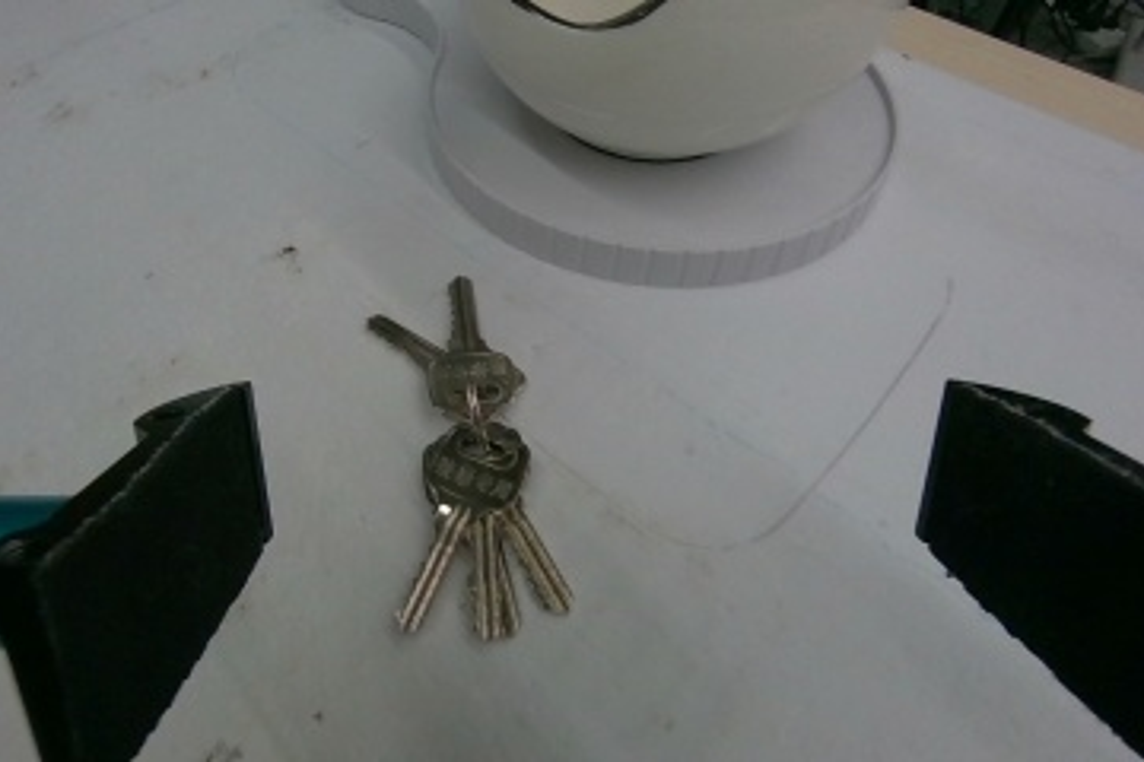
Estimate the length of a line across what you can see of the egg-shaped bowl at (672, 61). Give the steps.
Actual span ≈ 9.9 cm
Edge pixels: (500, 79), (853, 79)
Span in pixels = 853 - 500 = 353 px
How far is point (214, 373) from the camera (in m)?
0.20
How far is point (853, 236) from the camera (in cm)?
22.7
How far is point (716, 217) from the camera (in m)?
0.21
